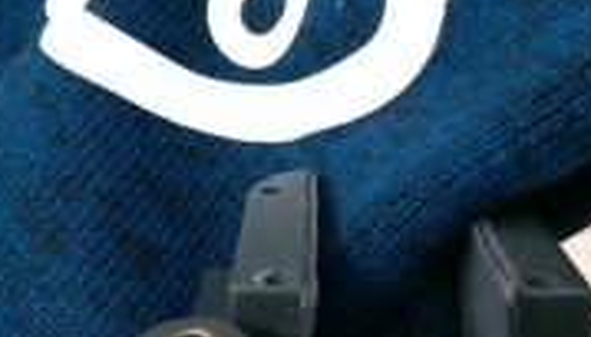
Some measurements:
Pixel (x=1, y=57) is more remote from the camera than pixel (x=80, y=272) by 5.1 cm.
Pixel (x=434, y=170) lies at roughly 8.7 cm from the camera.
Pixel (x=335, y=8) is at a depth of 11.1 cm.
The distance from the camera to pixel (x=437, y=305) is 9.3 cm.
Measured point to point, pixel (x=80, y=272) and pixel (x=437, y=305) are 5.6 cm apart.
